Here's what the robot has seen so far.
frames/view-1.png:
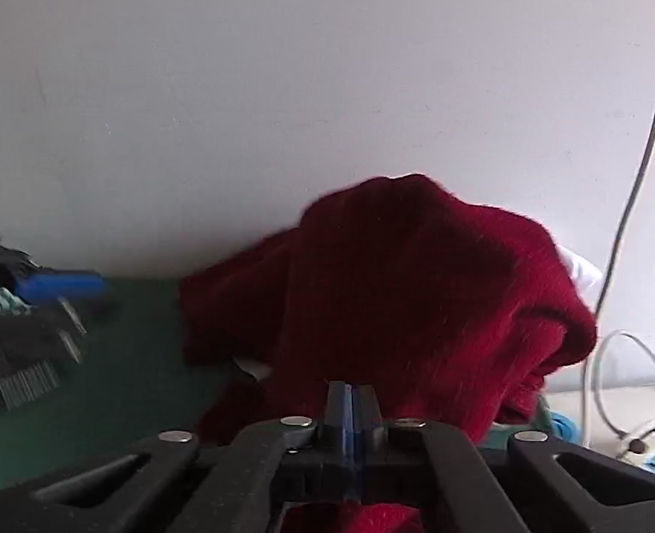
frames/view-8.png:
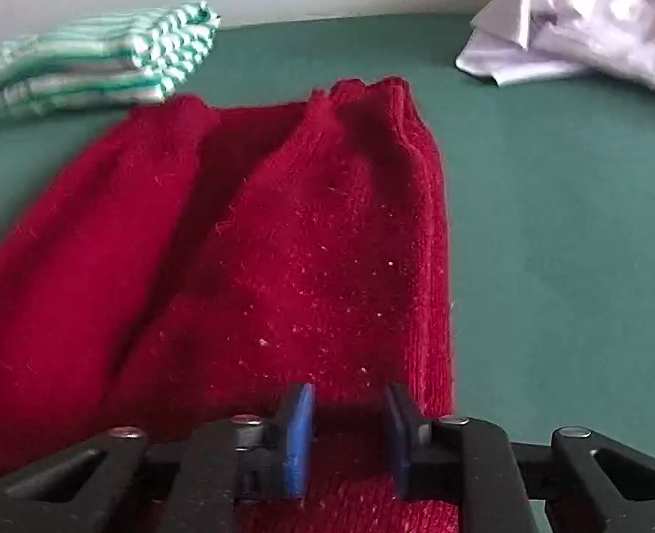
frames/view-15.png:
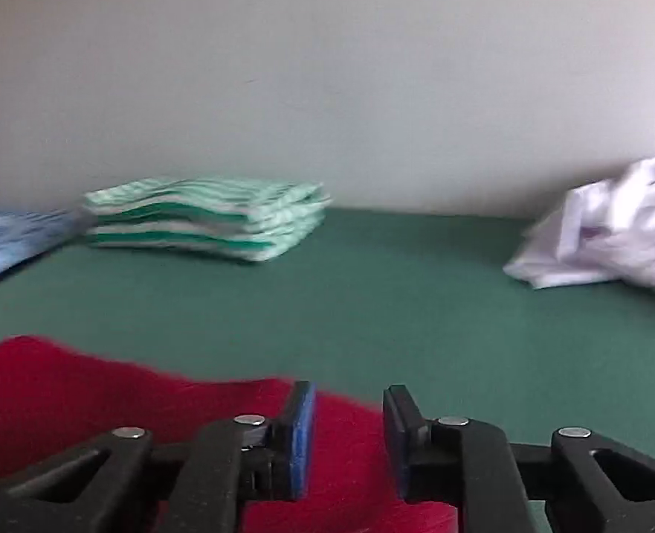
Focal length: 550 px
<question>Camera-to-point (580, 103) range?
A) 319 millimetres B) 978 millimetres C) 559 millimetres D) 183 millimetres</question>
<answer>C</answer>
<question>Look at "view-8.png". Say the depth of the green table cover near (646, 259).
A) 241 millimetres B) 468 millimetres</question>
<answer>A</answer>
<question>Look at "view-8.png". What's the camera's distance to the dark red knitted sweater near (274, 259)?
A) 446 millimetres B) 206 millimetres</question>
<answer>B</answer>
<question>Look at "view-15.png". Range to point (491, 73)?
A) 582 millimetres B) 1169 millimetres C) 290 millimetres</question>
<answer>A</answer>
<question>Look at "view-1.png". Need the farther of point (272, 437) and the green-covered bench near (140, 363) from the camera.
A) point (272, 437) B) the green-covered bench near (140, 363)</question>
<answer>B</answer>
